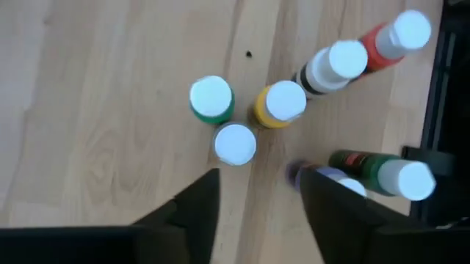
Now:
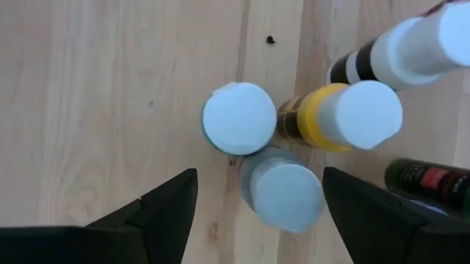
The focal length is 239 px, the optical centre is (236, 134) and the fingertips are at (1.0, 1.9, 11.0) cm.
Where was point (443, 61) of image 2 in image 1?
[337, 76]
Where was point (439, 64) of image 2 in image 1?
[337, 78]
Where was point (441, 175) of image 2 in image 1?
[356, 156]
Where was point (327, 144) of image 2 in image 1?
[267, 122]
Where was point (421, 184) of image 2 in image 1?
[345, 163]
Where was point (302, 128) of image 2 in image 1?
[255, 113]
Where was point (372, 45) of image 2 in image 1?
[308, 64]
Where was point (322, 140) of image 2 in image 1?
[266, 119]
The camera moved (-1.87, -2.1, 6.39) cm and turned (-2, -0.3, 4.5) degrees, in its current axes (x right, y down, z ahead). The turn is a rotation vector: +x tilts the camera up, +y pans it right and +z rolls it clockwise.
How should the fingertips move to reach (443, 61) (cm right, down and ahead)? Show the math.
Same point in image 1: (337, 76)
Lens distortion: small
Without the rotation = (337, 76) rotated by (2, 0.3, -4.5) degrees = (334, 59)
Shift in x = 334 - 443 = -109 px
Pixels from centre = 334 - 236 = 98 px
Depth = (focal length · move right - pixels from centre · move ahead) / shift = (239 · (-1.87) - 98 · 6.39) / (-109) = (-446.93 - 626.22) / (-109) = -1073.15 / (-109) = 9.8 cm
Right of the camera = (x - centre x) · depth / focal length = (443 - 236) · 9.8 / 239 = 8.5 cm
Down from the camera = (y - centre y) · depth / focal length = (61 - 134) · 9.8 / 239 = -3.0 cm
From the fingertips = (right, down, depth) - fingertips = (8.5, -3.0, 9.8) - (1.0, 1.9, 11.0) = (7.5, -4.9, -1.2) cm
Between the fingers? no
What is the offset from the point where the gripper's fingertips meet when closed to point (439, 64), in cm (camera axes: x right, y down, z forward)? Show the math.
Same point in image 1: (337, 78)
Lens distortion: small
Without the rotation = (337, 78) rotated by (2, 0.3, -4.5) degrees = (334, 61)
Shift in x = 334 - 439 = -105 px
Pixels from centre = 334 - 236 = 98 px
Depth = (focal length · move right - pixels from centre · move ahead) / shift = (239 · (-1.87) - 98 · 6.39) / (-105) = (-446.93 - 626.22) / (-105) = -1073.15 / (-105) = 10.2 cm
Right of the camera = (x - centre x) · depth / focal length = (439 - 236) · 10.2 / 239 = 8.7 cm
Down from the camera = (y - centre y) · depth / focal length = (64 - 134) · 10.2 / 239 = -3.0 cm
From the fingertips = (right, down, depth) - fingertips = (8.7, -3.0, 10.2) - (1.0, 1.9, 11.0) = (7.7, -4.9, -0.8) cm
Between the fingers? no
